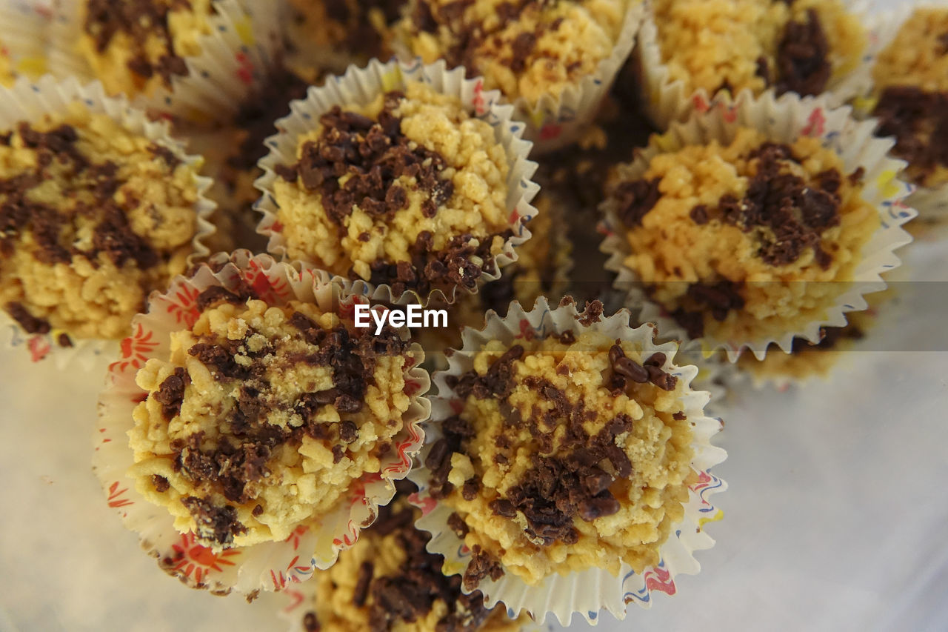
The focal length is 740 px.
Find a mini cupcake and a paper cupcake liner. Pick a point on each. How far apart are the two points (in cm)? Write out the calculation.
Mini cupcake: pixel (256, 421), depth ~ 9.9 cm
Paper cupcake liner: pixel (158, 521), depth ~ 10.8 cm
Gap across the image ~ 2.3 cm
Depth gap = 10.8 - 9.9 = 0.9 cm
Straight-line distance = sqrt(gap across the image**2 + depth gap**2) = sqrt(2.3**2 + 0.9**2) = 2.5 cm
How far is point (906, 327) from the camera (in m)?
0.144
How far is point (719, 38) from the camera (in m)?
0.125
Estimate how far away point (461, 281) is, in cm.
10.5
